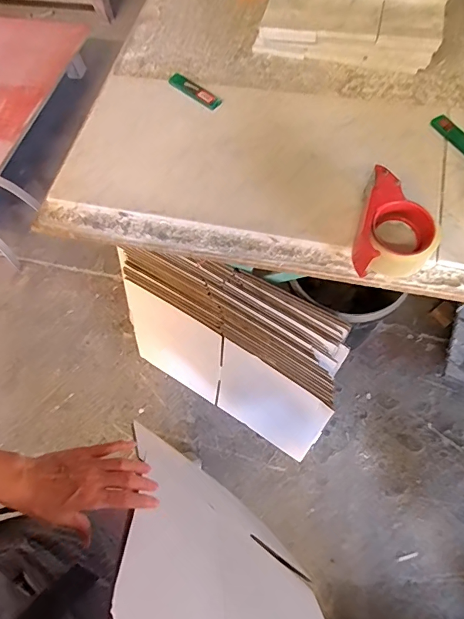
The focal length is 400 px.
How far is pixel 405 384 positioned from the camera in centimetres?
126.9

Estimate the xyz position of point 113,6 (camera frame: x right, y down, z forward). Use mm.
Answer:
(-670, -1709, 2268)

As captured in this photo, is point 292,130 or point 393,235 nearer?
point 393,235

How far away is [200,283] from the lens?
41.55 inches

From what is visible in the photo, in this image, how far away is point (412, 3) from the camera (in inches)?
27.95

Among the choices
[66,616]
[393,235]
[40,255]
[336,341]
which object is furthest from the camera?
[40,255]

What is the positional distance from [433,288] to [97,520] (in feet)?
1.952

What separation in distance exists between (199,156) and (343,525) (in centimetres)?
103.4

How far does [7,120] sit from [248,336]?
1.574m

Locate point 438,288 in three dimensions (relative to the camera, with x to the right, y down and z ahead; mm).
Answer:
(286, -30, 557)

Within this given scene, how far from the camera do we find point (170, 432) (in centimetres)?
127.4

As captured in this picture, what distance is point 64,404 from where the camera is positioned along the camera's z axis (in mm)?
1355

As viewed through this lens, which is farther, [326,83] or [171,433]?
[171,433]

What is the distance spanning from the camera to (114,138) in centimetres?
69.2

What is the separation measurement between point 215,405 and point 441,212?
0.906m

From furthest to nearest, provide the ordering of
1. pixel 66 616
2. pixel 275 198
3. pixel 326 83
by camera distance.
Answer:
pixel 326 83
pixel 275 198
pixel 66 616

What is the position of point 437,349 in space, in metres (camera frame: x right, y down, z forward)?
(0.667, 0.131, 1.308)

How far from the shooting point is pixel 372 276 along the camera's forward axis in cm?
56.8

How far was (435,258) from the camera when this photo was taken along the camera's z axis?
0.560 m

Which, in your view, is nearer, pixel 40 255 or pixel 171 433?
pixel 171 433

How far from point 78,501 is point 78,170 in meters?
0.511

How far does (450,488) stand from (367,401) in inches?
12.34

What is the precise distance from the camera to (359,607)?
103.4 cm
